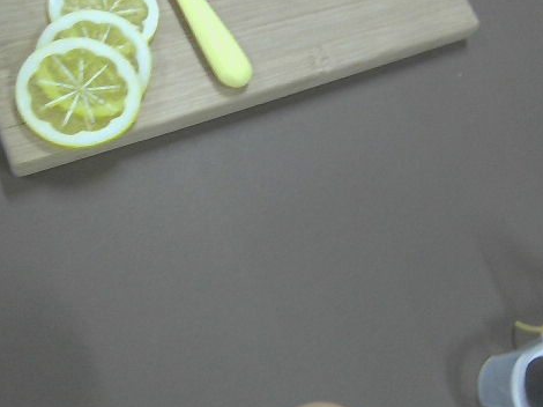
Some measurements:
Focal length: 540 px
Pick the farther one: the spot at pixel (448, 146) or the spot at pixel (268, 214).
[1] the spot at pixel (448, 146) [2] the spot at pixel (268, 214)
Answer:
[1] the spot at pixel (448, 146)
From this vantage point, how far off is the spot at pixel (346, 162)?
[1] 8.0 in [2] 13.5 in
Answer:
[2] 13.5 in
what depth is the spot at pixel (75, 59) at
[1] 10.8 in [2] 62.8 in [3] 34.9 in [4] 19.4 in
Answer:
[1] 10.8 in
Looking at this photo, what's the depth of the spot at pixel (501, 221)?
[1] 14.5 in [2] 4.6 in [3] 9.9 in [4] 6.7 in
Answer:
[1] 14.5 in
Looking at this photo, what's the depth of the spot at pixel (68, 399)?
[1] 7.0 in [2] 9.9 in
Answer:
[2] 9.9 in
The spot at pixel (528, 254) is how far from the camera?
[1] 14.5 in [2] 7.2 in
Answer:
[1] 14.5 in
In three-dimensional space, how far apart are the spot at pixel (501, 221) and the spot at pixel (346, 162)?
[1] 4.8 in [2] 3.2 in
Answer:
[1] 4.8 in
